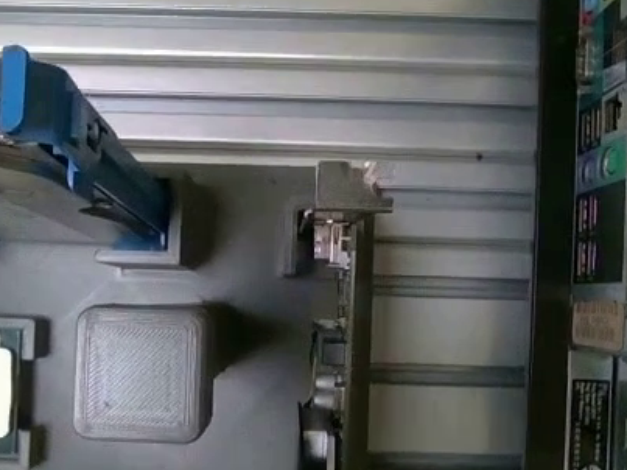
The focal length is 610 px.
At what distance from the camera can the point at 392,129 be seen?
28.5 centimetres

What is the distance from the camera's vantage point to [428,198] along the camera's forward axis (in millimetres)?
282

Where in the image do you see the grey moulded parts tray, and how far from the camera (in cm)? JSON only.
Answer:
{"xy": [248, 252], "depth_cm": 26.9}

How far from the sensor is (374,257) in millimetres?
279

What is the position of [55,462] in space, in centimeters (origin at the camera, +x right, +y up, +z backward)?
(-11.3, -10.0, -25.4)

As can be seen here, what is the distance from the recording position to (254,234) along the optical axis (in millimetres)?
270

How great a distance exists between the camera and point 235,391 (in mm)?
262

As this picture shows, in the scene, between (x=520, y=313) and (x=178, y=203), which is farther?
(x=520, y=313)

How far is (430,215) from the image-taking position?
282 mm

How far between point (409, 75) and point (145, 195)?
0.142m

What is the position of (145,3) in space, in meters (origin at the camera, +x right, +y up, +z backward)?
(-0.078, 0.106, -0.286)

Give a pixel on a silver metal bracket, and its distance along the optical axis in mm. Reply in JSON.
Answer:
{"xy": [327, 417], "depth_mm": 196}

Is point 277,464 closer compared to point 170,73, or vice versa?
point 277,464

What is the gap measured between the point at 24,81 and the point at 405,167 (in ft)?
0.648

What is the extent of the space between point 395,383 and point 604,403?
86 mm

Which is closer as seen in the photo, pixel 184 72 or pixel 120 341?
pixel 120 341

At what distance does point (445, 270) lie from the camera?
0.279 m

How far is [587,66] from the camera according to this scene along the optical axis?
0.842 feet

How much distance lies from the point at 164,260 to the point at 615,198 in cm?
16.9
